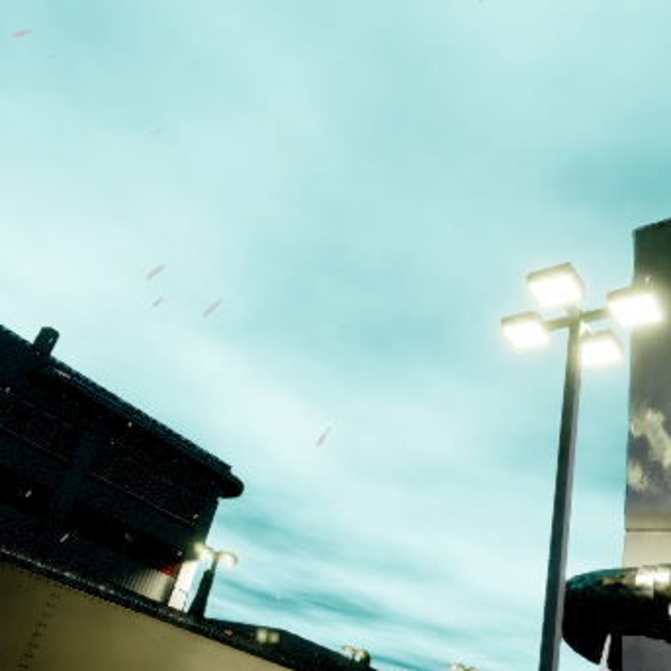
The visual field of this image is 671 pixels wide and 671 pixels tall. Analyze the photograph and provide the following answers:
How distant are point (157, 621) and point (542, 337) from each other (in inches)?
306

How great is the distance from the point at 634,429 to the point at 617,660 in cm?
440

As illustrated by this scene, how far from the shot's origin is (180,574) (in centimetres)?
3184

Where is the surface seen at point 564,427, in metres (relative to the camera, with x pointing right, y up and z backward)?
(3.43, -1.44, -9.46)

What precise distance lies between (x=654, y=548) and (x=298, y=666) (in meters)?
6.55

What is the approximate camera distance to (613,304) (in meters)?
10.0

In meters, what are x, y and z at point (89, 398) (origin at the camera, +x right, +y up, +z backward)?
(-11.77, -3.12, -29.18)

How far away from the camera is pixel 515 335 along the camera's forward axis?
11238 mm

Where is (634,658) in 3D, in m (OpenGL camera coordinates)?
(4.94, -5.38, -10.01)

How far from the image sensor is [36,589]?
23.7 ft

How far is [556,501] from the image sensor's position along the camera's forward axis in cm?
881

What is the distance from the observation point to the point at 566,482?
29.2ft

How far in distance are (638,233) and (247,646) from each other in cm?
1271

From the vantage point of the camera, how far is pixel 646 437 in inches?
481

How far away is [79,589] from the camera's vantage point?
7582 millimetres

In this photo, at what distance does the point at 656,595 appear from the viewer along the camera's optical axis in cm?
908
